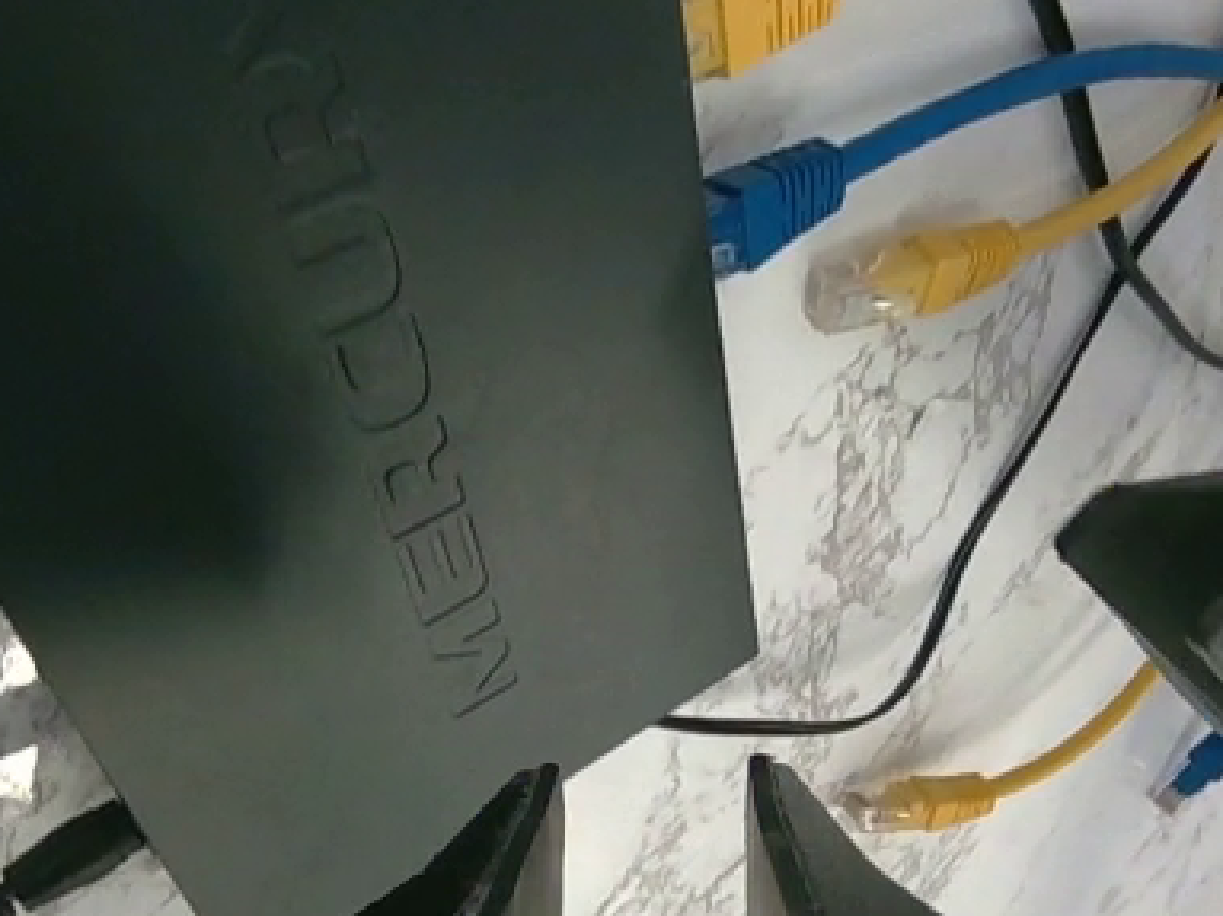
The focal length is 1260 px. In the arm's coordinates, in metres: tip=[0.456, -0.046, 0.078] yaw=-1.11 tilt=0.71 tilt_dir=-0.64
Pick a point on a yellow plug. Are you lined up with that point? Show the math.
Yellow plug: pixel (752, 4)
Going straight down, the gripper lands at: (475, 633)
Gap right in the image: about 0.054 m
Gap up in the image: about 0.075 m
Image right, in the arm's axes = (cos(yaw), sin(yaw)) = (cos(-1.11), sin(-1.11)) = (0.445, -0.896)
Image up, in the arm's axes = (-sin(yaw), cos(yaw)) = (0.896, 0.445)
Move = gap right * image right + gap up * image up = 0.054 * (0.445, -0.896) + 0.075 * (0.896, 0.445) = (0.091, -0.015) m
New position = tip + move = (0.456, -0.046) + (0.091, -0.015) = (0.547, -0.061) m
Distance to move = sqrt(0.091^2 + (-0.015)^2) = 0.092 m
Lined up (within 0.02 m)? 0.092 >= 0.02, so no
